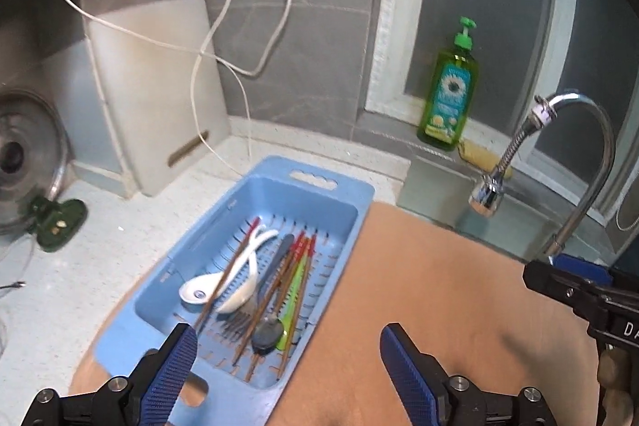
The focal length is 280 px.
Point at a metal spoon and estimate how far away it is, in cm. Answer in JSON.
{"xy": [269, 336], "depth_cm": 28.9}
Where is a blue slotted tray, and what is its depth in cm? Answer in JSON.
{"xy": [221, 409], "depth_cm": 19.6}
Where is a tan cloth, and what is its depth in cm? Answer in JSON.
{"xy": [408, 313], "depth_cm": 31.5}
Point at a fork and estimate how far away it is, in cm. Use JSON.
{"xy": [239, 318], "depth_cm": 32.0}
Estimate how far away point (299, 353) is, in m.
0.23
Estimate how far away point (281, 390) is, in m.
0.21
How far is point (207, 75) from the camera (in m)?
0.49
